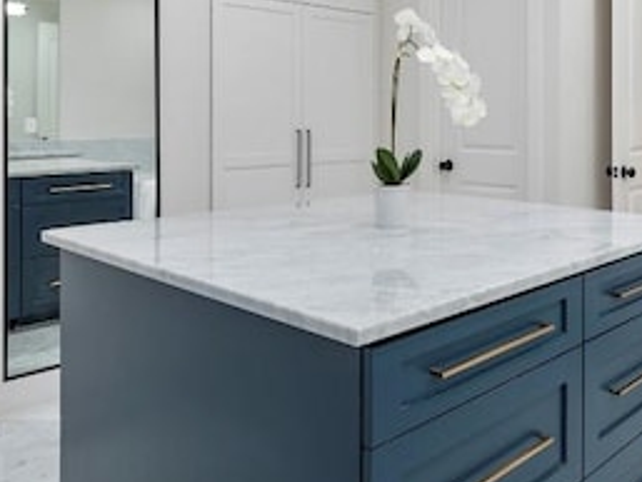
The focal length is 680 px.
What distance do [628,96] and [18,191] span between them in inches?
104

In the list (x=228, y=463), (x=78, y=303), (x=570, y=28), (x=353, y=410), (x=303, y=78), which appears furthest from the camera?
(x=303, y=78)

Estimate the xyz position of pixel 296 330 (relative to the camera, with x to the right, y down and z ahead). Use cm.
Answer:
(-3, 14, 117)

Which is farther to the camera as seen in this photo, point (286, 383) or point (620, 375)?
point (620, 375)

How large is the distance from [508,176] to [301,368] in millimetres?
2493

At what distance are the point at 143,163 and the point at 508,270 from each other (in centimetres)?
237

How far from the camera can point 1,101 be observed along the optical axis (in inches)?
117

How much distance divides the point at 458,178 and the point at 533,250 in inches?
89.6

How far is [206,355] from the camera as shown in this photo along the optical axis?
1.40 metres

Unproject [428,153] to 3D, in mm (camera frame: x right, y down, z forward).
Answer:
(619, -500, 3871)

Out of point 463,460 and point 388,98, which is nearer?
point 463,460

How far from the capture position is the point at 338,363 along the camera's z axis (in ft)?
3.56

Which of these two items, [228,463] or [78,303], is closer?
[228,463]

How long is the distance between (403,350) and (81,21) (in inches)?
101

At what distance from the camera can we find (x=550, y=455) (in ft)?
4.41

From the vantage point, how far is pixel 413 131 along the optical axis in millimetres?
3914

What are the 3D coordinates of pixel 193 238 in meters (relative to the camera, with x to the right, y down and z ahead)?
(-0.28, -0.02, 1.80)

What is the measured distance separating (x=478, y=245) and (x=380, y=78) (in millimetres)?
2670

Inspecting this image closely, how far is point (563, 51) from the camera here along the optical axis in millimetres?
3020

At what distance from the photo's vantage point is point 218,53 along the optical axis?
344cm

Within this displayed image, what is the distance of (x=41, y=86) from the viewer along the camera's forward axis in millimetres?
3074

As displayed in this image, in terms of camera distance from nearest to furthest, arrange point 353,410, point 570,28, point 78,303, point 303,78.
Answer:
point 353,410 < point 78,303 < point 570,28 < point 303,78

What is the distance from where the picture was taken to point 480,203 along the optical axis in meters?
2.28
